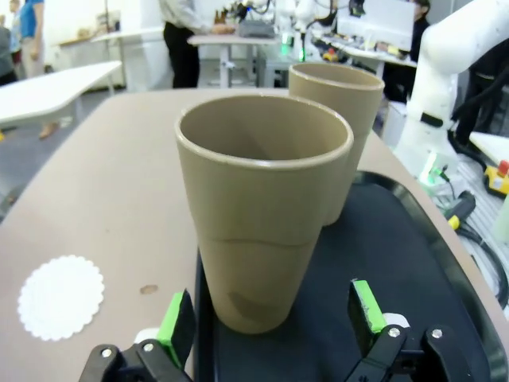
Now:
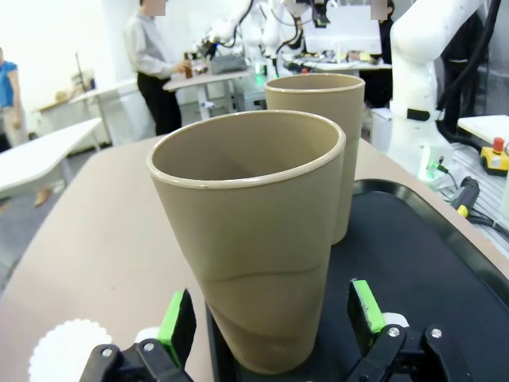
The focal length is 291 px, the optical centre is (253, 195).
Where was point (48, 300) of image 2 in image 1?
[47, 234]
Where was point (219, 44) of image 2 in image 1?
[251, 9]
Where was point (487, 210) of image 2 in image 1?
[478, 227]
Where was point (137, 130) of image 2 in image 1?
[154, 78]
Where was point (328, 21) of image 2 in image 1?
[363, 12]
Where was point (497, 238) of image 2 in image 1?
[481, 255]
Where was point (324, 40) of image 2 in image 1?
[356, 26]
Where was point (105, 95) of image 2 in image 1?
[128, 38]
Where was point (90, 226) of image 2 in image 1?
[97, 168]
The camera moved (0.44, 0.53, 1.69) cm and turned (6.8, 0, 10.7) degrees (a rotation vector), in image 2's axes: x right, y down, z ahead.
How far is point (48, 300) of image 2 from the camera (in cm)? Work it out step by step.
In image 1: (47, 234)
Lens distortion: too large to triangulate
Estimated depth ≈ 25.4 cm
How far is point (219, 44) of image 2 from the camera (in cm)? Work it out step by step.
In image 1: (251, 9)
Lens distortion: too large to triangulate
Estimated depth ≈ 185.4 cm
